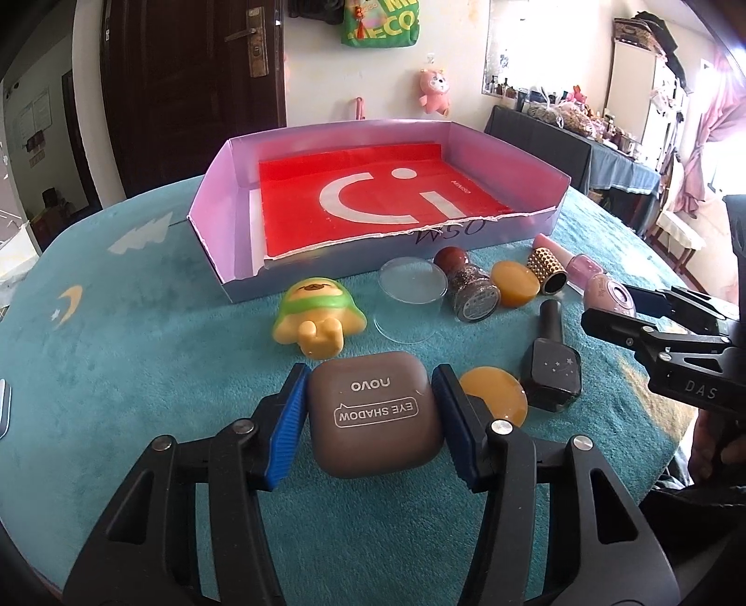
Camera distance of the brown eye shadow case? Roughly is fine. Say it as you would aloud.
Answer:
nine centimetres
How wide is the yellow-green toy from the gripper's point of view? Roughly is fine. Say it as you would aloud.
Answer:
four centimetres
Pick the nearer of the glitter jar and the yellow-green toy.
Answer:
the yellow-green toy
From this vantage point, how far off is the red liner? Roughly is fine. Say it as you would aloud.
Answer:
twenty-nine centimetres
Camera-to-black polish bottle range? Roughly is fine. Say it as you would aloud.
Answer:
twelve centimetres
